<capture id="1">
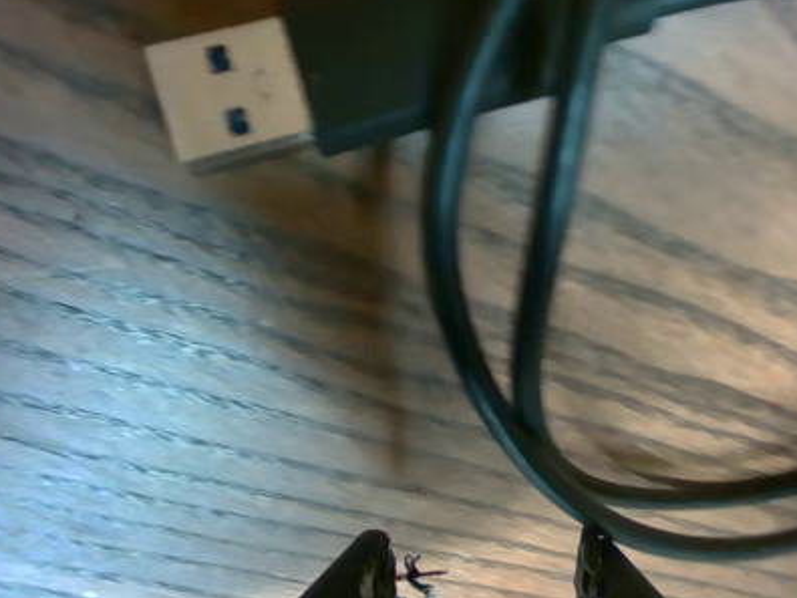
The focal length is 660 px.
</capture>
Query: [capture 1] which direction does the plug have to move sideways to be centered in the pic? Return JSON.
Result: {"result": "right"}
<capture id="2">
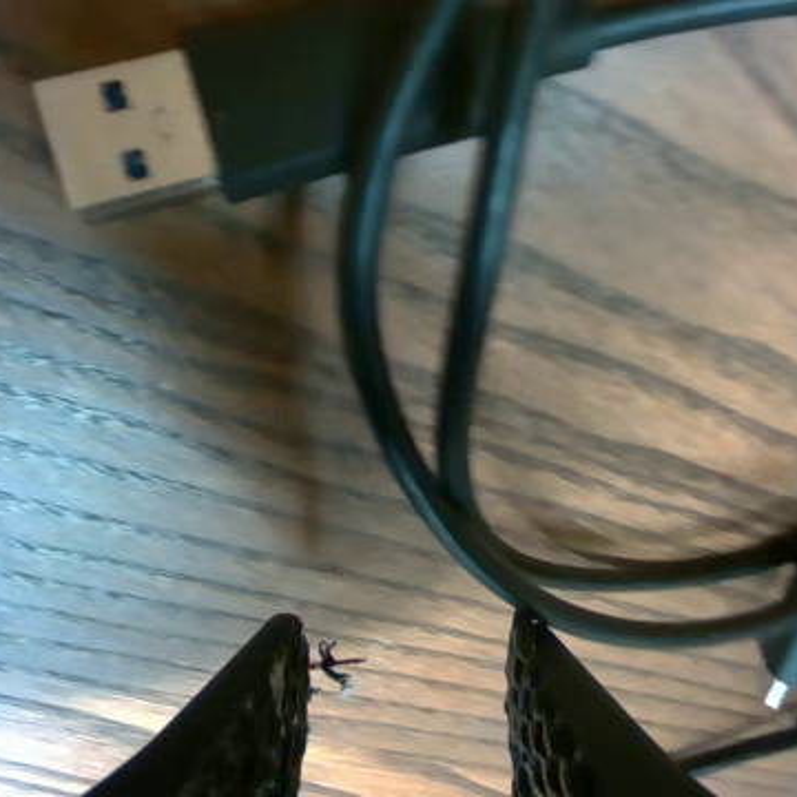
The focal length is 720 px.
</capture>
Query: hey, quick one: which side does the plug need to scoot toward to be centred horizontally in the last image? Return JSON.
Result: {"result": "right"}
